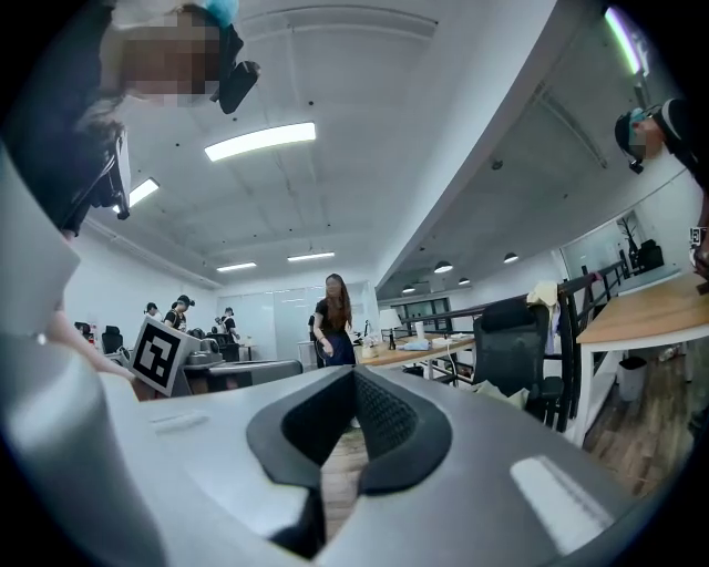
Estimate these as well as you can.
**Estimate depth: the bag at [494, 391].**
~0.64m.

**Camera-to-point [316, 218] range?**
~4.01m.

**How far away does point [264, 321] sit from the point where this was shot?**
~4.70m.

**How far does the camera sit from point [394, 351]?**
~1.28m.

